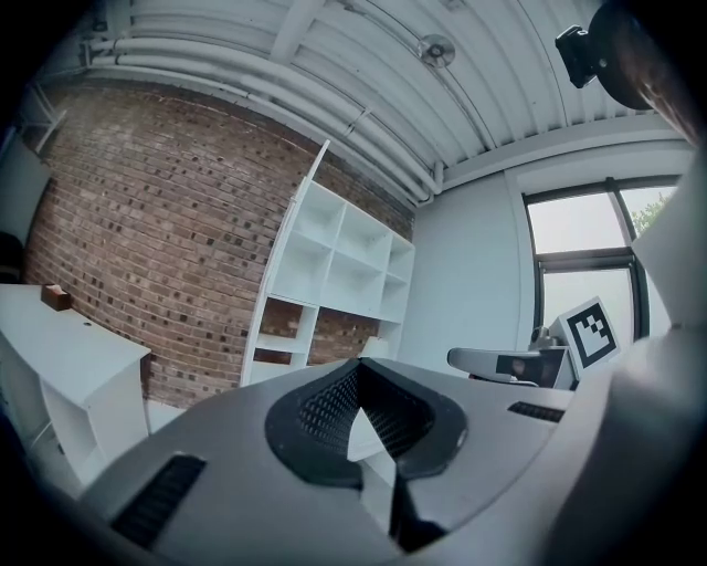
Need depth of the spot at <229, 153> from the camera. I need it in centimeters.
79.1
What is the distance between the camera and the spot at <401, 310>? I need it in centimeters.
125.5
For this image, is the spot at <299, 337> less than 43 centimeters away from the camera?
No
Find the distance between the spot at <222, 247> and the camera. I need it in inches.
32.2
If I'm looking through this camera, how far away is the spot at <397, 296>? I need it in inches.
52.0
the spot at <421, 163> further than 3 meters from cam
No
